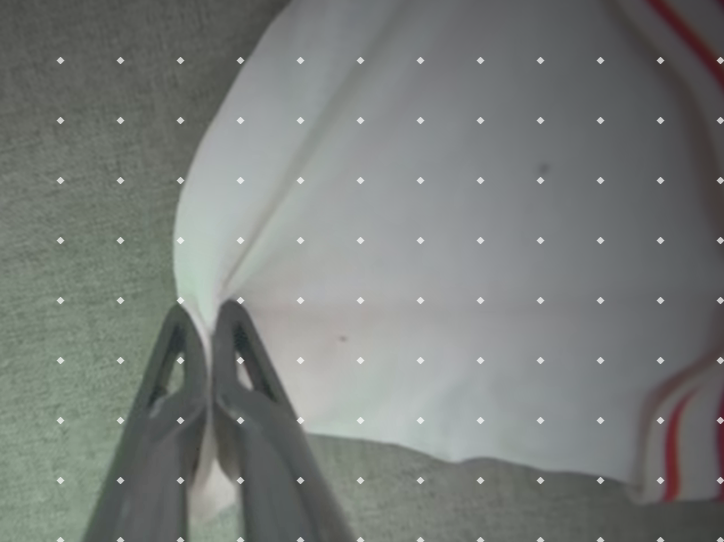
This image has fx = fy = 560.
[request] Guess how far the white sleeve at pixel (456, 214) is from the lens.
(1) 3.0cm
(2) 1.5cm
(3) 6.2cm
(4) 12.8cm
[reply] 4
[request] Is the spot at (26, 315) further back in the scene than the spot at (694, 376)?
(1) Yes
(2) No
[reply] 2
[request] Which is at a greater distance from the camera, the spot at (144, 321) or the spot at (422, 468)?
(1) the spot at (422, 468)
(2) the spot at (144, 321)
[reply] 1
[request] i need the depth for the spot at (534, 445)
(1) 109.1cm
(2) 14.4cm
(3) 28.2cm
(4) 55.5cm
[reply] 2
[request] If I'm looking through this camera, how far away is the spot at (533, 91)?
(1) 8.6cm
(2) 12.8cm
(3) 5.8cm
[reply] 2
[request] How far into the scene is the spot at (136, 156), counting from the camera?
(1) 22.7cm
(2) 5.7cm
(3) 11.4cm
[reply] 3
